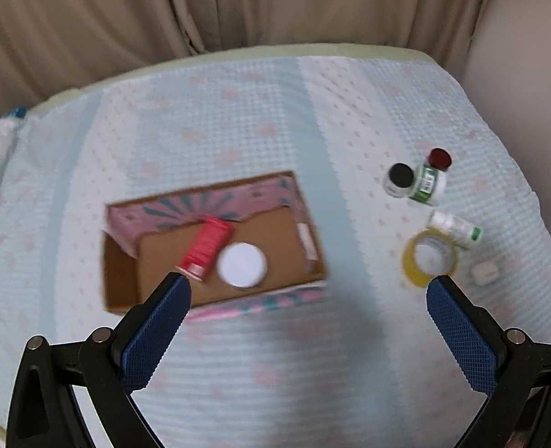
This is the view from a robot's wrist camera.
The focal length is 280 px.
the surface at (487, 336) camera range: 61 millimetres.
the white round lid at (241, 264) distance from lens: 404 millimetres.
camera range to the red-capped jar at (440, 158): 480 millimetres.
